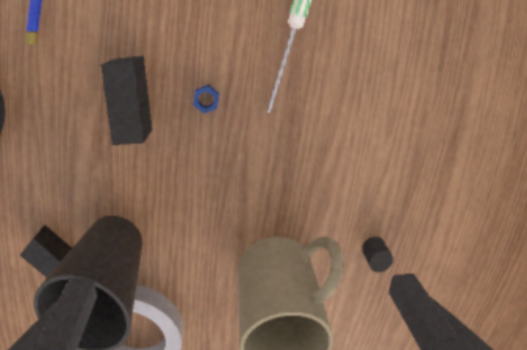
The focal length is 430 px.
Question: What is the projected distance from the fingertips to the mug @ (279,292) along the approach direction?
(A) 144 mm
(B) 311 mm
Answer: A

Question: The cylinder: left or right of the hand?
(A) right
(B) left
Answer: A

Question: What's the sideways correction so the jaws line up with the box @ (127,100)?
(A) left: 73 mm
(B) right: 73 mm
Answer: A

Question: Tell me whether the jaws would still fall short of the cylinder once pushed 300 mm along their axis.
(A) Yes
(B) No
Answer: B

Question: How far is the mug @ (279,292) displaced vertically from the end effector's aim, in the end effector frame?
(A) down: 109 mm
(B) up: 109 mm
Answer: A

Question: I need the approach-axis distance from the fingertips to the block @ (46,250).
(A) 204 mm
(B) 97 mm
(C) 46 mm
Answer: A

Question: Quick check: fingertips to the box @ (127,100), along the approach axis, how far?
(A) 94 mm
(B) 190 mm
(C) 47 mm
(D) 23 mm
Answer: B

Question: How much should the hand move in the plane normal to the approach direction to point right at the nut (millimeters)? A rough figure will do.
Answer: left: 19 mm, up: 14 mm

